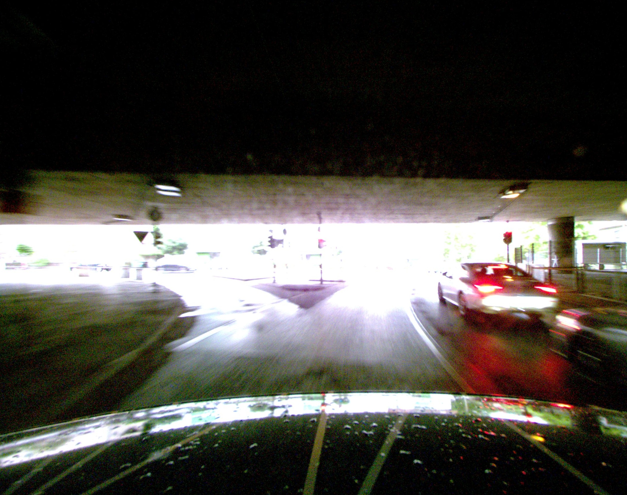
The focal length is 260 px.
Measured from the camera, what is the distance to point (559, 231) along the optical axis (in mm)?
18679

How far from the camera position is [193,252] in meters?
42.2

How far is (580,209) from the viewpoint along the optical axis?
16.0m

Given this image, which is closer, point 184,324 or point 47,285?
point 184,324

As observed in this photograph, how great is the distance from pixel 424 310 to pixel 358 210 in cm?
834

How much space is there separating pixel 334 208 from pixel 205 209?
6.71 metres

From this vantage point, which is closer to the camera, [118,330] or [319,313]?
[118,330]

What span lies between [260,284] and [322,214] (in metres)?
5.82

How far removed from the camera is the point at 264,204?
42.1 feet

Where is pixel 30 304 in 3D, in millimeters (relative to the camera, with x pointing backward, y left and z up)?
(-9998, 10178, -2108)

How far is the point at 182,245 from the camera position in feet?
129

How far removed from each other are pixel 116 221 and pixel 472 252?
64.9 m

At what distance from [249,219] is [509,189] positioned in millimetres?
13905

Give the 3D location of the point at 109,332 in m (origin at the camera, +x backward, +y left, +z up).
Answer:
(-6.14, 4.62, -1.94)

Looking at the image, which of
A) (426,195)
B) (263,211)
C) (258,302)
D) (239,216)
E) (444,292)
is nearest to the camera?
(444,292)

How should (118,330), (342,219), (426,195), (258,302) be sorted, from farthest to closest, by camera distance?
(342,219)
(426,195)
(258,302)
(118,330)

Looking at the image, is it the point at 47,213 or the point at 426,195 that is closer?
the point at 426,195

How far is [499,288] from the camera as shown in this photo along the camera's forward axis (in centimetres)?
538

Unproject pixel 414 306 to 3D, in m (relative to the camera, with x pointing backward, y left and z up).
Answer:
(-8.39, -3.42, -1.99)

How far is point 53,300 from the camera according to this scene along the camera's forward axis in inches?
427

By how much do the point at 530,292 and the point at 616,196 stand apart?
13.6 metres

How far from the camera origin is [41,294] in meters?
12.7

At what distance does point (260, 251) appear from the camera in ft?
131
